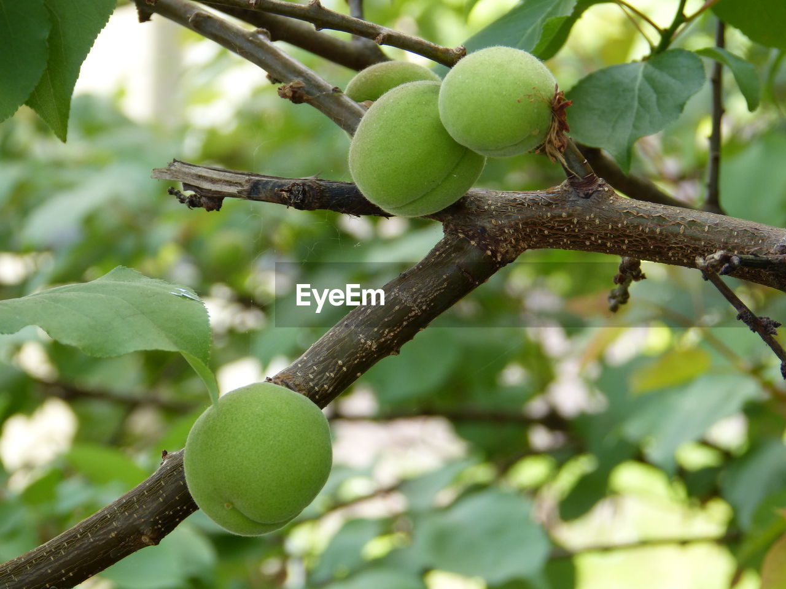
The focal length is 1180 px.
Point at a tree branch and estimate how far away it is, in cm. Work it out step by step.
Position in the image: (717, 129)
Opposite edges: (712, 211), (720, 21)
Size in the image = √((720 - 712)² + (211 - 21)²) = 190 px
Actual size ≈ 5.7 cm
Depth = focal length · actual size / size in the image = 1180 · 5.7 / 190 = 35.4 cm
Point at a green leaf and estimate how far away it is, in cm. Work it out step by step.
Position in the image: (633, 101)
Opposite edges: (571, 134), (702, 64)
Size in the image = √((702 - 571)² + (134 - 64)²) = 149 px
Actual size ≈ 4.0 cm
Depth = focal length · actual size / size in the image = 1180 · 4.0 / 149 = 31.7 cm
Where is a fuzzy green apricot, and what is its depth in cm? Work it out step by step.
Position in the image: (257, 458)
Opposite edges: (208, 516), (307, 398)
Size in the image = √((307 - 208)² + (516 - 398)²) = 154 px
Actual size ≈ 3.4 cm
Depth = focal length · actual size / size in the image = 1180 · 3.4 / 154 = 26.1 cm
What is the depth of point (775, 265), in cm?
25.5
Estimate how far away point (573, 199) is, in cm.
27.1
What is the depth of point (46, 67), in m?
0.295
